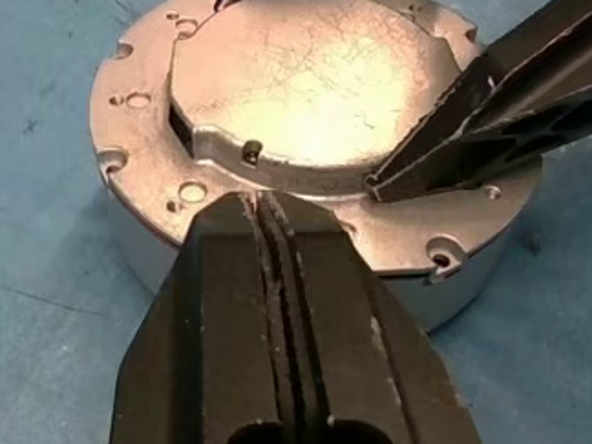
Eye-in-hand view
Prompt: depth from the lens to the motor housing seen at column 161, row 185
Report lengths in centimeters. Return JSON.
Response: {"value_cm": 13.6}

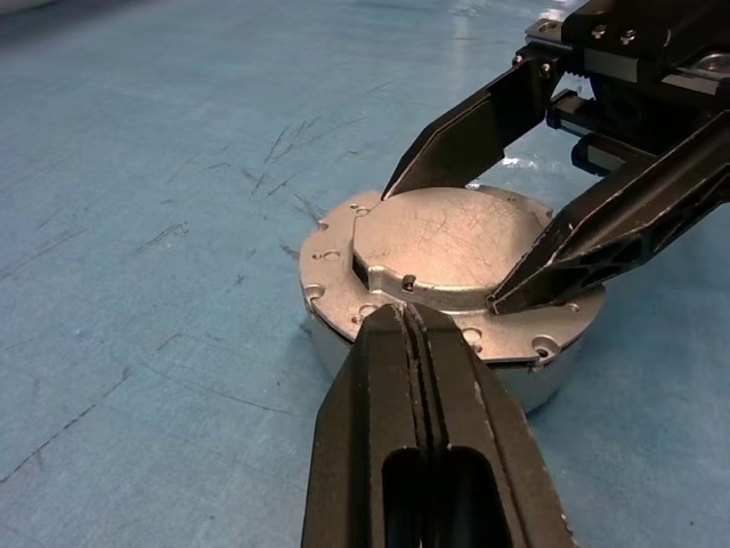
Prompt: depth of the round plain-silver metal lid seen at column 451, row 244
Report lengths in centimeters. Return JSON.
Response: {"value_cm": 13.5}

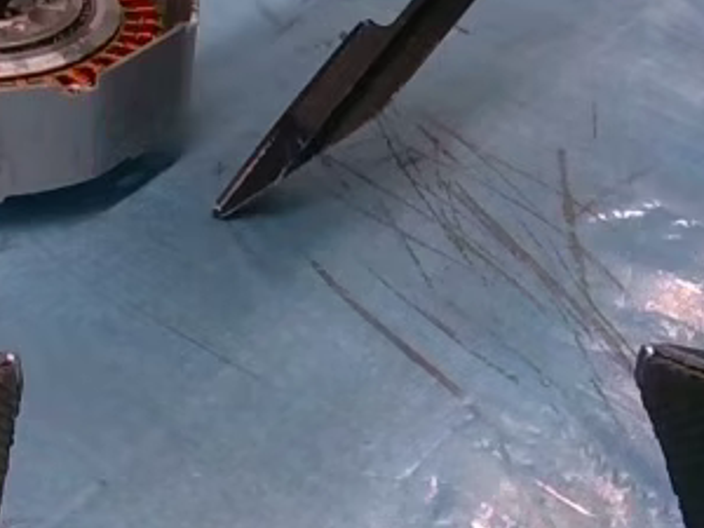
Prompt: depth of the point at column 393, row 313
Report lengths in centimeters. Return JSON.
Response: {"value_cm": 18.7}

